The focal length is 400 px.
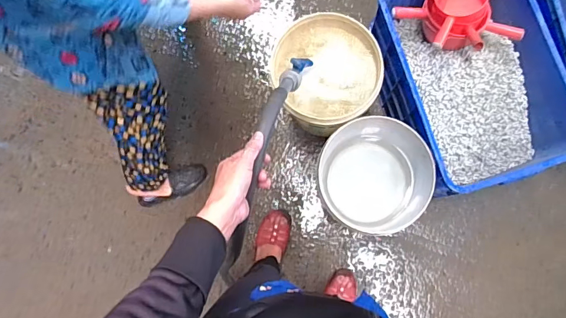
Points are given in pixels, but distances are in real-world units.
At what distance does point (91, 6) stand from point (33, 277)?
1198 millimetres

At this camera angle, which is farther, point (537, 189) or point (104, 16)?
point (537, 189)

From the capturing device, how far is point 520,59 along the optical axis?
1120mm

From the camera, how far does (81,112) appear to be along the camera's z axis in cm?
153.8

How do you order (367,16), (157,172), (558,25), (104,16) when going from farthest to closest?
(367,16), (157,172), (558,25), (104,16)

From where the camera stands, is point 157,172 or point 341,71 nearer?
point 341,71

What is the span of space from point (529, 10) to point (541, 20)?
0.050 metres

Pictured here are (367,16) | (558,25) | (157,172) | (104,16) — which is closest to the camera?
(104,16)

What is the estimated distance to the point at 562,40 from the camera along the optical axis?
99.2 centimetres

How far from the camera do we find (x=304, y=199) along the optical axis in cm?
139.2

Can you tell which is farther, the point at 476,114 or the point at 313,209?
the point at 313,209

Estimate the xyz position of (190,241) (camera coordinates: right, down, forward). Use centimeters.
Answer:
(-10.1, 9.2, 47.4)

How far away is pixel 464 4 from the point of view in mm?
1071

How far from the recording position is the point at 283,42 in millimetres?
1147

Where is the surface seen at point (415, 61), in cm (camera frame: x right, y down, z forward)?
(41.4, -30.1, 119.6)

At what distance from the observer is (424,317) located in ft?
4.246

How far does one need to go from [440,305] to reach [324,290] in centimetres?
39.0

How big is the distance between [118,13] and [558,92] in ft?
3.490

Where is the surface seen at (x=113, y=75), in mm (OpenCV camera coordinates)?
(-357, -182, 916)

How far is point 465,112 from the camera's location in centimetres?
113.8

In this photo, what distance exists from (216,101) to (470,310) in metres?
1.131

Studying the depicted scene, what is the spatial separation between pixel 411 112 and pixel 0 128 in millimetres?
1435

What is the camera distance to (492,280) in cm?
130.1
